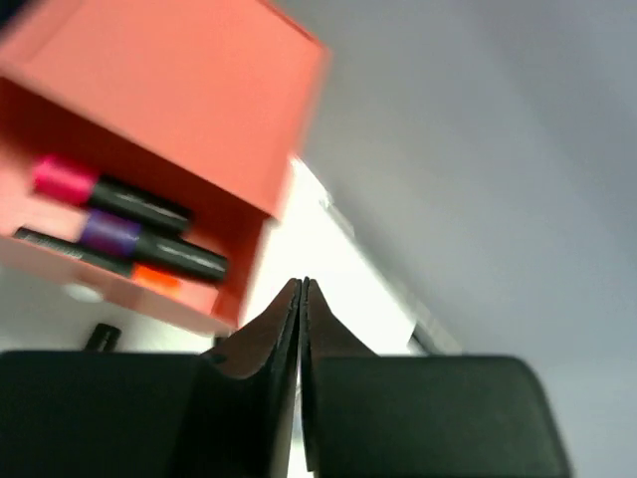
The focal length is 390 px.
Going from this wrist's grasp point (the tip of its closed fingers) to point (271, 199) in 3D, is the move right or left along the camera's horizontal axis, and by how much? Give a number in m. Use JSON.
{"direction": "left", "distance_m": 0.028}

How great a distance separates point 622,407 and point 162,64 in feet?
2.006

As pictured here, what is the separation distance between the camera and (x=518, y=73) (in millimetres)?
405

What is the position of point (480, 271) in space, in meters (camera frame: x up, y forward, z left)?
(-0.041, 0.601, -0.250)

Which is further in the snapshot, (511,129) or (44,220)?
(511,129)

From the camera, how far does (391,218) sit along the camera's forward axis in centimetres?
62.1

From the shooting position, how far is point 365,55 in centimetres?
47.3

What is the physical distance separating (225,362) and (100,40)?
264mm

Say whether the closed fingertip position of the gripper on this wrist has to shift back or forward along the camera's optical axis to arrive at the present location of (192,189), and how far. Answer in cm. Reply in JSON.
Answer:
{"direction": "forward", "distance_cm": 12.9}

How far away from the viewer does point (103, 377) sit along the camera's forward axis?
32mm

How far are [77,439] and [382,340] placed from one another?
585 millimetres

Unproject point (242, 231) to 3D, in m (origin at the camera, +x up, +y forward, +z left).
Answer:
(0.011, 0.306, 0.060)

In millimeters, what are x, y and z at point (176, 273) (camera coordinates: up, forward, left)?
(-21, 292, 107)

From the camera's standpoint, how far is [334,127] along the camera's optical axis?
0.564 m

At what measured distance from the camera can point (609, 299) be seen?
0.519 metres

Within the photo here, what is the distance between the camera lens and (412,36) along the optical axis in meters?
0.433

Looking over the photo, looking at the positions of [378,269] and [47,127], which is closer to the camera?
[47,127]

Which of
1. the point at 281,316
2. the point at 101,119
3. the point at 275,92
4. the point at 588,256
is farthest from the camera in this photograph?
the point at 588,256

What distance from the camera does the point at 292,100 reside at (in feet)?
1.074

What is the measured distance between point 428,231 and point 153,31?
17.86 inches

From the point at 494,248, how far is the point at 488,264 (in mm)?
33

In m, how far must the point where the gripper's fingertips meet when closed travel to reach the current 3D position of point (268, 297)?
0.364

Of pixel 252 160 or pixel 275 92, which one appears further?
pixel 275 92

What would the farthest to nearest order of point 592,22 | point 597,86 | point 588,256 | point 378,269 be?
point 378,269
point 588,256
point 597,86
point 592,22

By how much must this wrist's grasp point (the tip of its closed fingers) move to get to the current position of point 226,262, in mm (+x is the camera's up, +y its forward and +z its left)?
(3, 158, 66)

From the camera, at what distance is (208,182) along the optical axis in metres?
0.262

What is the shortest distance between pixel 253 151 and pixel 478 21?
284 millimetres
